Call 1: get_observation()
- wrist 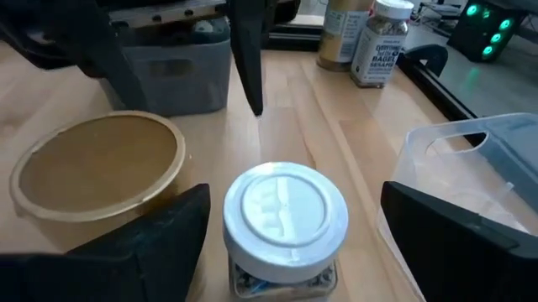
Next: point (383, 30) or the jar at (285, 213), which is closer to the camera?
The jar at (285, 213)
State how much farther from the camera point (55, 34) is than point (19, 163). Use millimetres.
44 millimetres
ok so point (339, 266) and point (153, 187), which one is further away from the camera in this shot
Point (339, 266)
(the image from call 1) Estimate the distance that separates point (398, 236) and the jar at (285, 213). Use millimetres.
40 millimetres
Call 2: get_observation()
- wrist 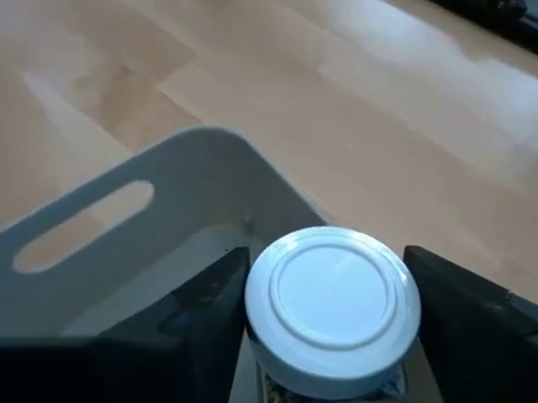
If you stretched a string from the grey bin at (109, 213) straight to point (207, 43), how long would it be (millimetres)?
168 millimetres
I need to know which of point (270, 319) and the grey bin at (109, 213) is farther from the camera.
The grey bin at (109, 213)
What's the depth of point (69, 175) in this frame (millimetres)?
259 millimetres
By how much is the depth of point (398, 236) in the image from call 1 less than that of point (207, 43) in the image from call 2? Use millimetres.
221 millimetres
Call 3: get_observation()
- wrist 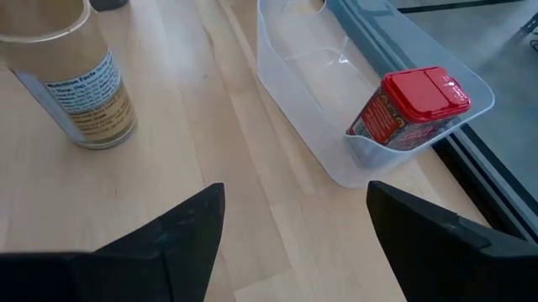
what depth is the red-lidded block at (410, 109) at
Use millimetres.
201 millimetres
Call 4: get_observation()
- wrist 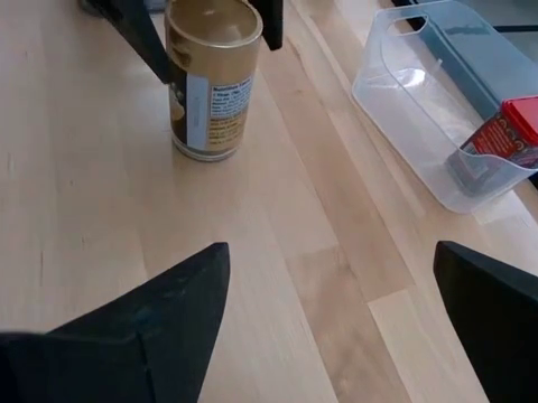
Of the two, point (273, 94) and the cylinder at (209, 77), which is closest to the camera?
The cylinder at (209, 77)
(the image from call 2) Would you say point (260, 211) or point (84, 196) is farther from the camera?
Point (260, 211)
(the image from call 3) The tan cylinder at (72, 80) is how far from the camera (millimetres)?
171 millimetres
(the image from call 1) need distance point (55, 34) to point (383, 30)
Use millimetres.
323 millimetres
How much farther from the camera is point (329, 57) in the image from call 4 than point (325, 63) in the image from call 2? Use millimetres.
110 millimetres
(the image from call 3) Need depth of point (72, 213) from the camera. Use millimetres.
207 millimetres
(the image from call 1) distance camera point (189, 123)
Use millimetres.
296 millimetres
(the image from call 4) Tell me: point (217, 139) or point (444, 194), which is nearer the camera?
Point (217, 139)
